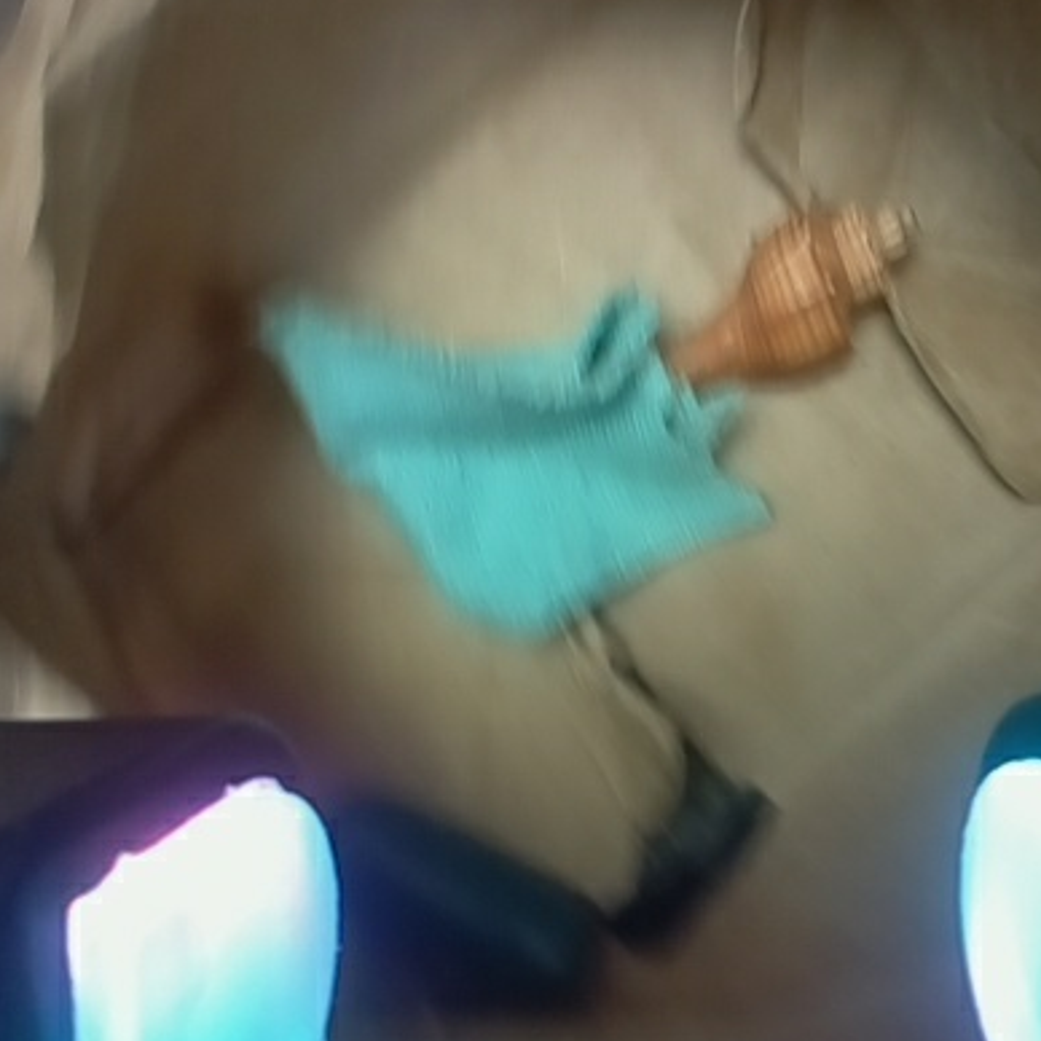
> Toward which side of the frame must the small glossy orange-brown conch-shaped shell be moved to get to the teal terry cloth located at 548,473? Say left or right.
left
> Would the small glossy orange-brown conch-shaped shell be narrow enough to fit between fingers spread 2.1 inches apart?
yes
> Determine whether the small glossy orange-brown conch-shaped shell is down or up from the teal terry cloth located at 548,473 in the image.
up
